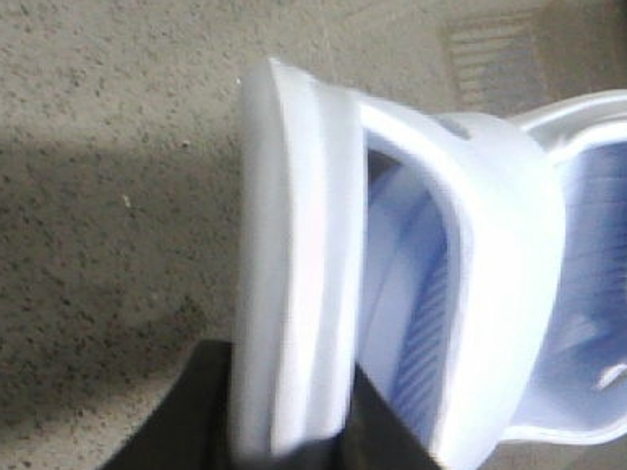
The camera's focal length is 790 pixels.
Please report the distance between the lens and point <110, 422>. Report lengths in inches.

11.8 in.

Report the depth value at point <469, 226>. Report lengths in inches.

6.3 in.

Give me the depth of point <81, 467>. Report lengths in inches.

11.1 in.

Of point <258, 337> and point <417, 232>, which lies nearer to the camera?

Point <258, 337>.

